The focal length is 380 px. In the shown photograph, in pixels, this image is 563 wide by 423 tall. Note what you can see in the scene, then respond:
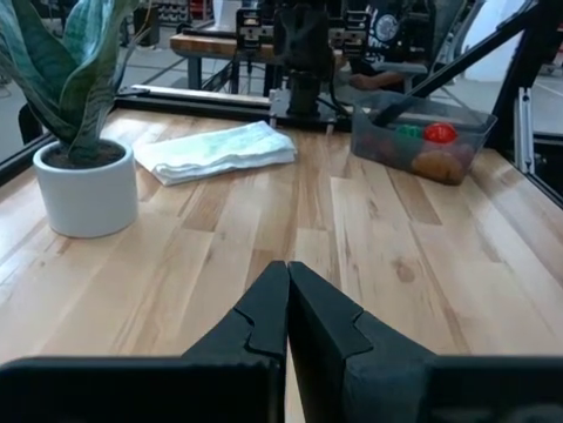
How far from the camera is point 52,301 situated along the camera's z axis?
0.307 metres

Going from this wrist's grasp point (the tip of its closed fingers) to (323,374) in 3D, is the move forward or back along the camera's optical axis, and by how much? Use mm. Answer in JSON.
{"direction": "back", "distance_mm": 39}

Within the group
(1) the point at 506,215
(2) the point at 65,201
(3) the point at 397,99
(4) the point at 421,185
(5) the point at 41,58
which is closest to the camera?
(5) the point at 41,58

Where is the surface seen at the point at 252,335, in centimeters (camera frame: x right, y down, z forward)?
(-0.5, 2.1, 6.4)

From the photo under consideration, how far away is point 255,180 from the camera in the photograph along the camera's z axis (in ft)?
1.733

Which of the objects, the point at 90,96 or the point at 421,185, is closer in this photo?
the point at 90,96

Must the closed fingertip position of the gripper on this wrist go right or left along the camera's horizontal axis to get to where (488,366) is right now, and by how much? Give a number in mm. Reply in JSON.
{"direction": "right", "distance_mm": 16}

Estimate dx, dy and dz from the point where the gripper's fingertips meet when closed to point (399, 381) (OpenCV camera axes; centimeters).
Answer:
(1.0, -0.1, -6.7)

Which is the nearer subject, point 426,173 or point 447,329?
point 447,329

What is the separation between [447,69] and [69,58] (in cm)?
58.6

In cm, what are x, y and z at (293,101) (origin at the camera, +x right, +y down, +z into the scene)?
(2.2, -20.6, 71.8)

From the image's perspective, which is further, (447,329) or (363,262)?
(363,262)

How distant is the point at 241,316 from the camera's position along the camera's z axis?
0.071m

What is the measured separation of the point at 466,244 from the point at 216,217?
0.933 feet

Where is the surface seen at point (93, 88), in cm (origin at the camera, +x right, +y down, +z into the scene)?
(-16.4, -10.7, 32.1)

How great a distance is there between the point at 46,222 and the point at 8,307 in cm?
12.5

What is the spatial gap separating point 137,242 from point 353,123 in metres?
0.401

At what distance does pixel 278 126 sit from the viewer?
0.722 metres

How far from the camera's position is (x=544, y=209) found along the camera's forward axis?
0.529 m

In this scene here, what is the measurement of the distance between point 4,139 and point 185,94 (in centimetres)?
269.3

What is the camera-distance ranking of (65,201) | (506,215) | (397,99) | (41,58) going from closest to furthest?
(41,58)
(65,201)
(506,215)
(397,99)

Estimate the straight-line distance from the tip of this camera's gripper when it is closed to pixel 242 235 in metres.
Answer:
0.307

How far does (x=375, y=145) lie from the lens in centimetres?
60.5

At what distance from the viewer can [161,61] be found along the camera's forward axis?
5427mm

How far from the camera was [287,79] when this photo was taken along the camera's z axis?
765mm

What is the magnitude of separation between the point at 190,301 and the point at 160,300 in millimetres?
26

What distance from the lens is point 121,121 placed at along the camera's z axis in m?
0.680
